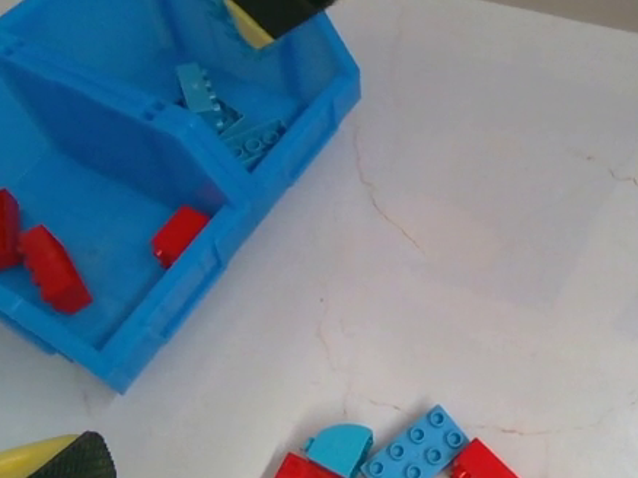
Q: If an object sitting exactly at the photo's centre swapped places with the blue tray at 53,108, which way would the blue tray at 53,108 move, left or right?
A: right
Q: Imagine wiping the image blank with a sideways stroke beginning at the left border. Does the blue tray at 53,108 vanish ahead of the centre point?
A: yes
